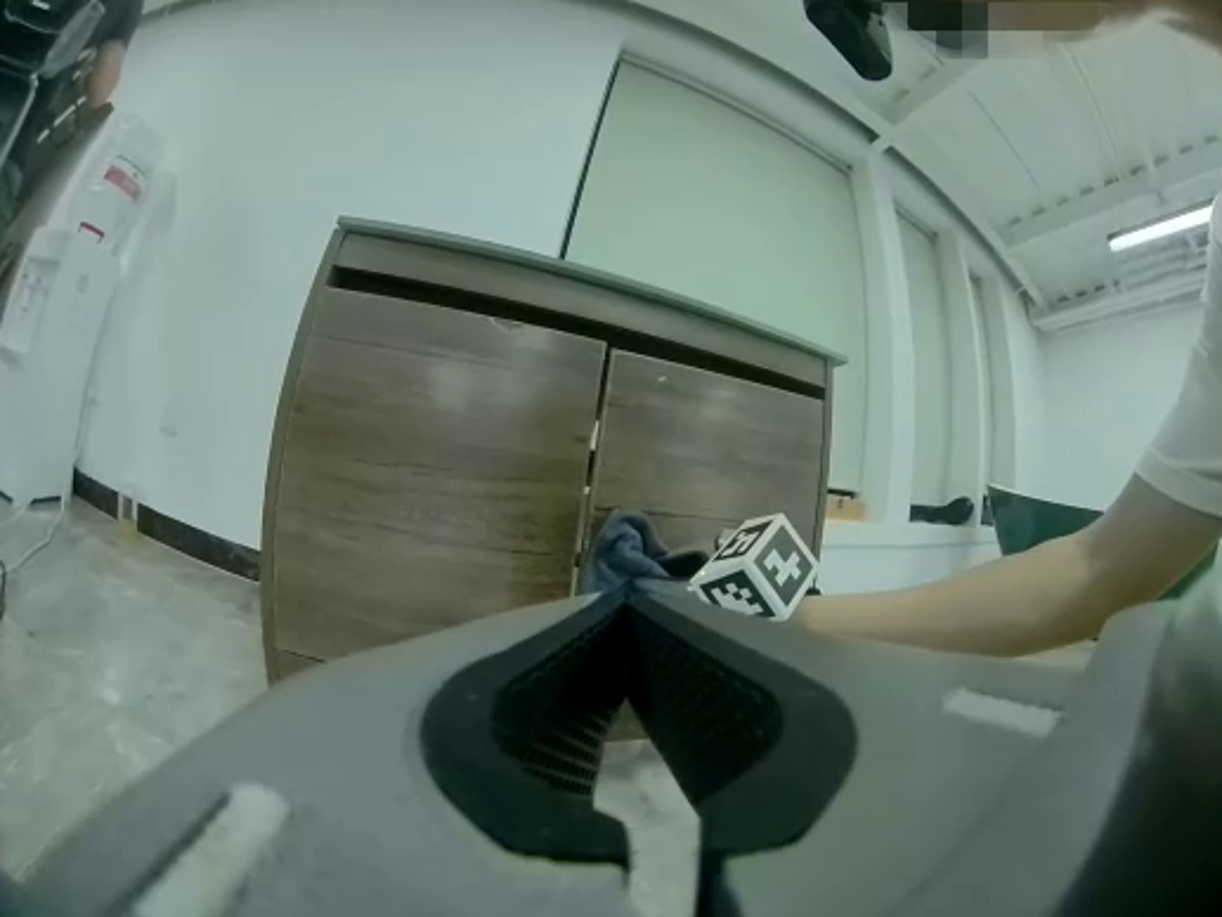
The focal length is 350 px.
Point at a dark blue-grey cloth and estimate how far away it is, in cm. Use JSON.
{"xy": [629, 554], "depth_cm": 39.9}
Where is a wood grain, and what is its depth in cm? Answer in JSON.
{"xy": [431, 490], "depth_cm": 36.8}
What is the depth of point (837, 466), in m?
1.427
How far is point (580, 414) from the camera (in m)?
0.425
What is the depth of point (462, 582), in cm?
36.9
